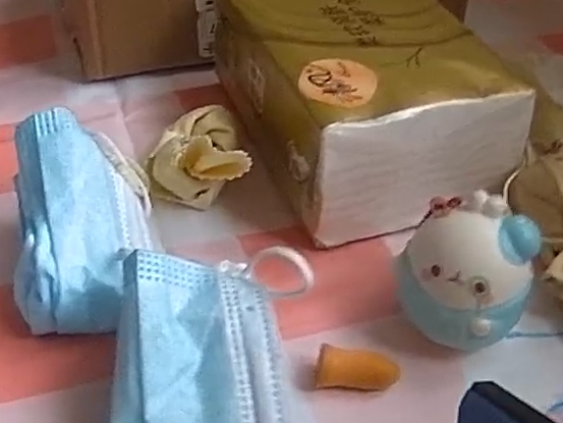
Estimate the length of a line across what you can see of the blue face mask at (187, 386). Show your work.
Physical size ≈ 5.1 cm
Endpoints: (113, 383), (290, 392)
Size in the image = √((290 − 113)² + (392 − 383)²) = 177 px
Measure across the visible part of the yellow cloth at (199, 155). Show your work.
Physical size ≈ 4.4 cm
Endpoints: (157, 196), (234, 123)
Size in the image = √((234 − 157)² + (196 − 123)²) = 106 px
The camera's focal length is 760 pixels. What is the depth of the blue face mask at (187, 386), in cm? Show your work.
Distance from the camera = focal length × physical size ÷ size in the image = 760 × 5.1 ÷ 177 = 21.9 cm
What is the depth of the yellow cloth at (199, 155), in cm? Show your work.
Distance from the camera = focal length × physical size ÷ size in the image = 760 × 4.4 ÷ 106 = 31.5 cm
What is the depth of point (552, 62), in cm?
35.7
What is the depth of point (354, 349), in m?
0.246
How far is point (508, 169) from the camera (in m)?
0.300
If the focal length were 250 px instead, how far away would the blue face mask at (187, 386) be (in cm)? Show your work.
Distance from the camera = focal length × physical size ÷ size in the image = 250 × 5.1 ÷ 177 = 7.2 cm
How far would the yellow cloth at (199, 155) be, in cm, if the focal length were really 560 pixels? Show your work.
Distance from the camera = focal length × physical size ÷ size in the image = 560 × 4.4 ÷ 106 = 23.2 cm
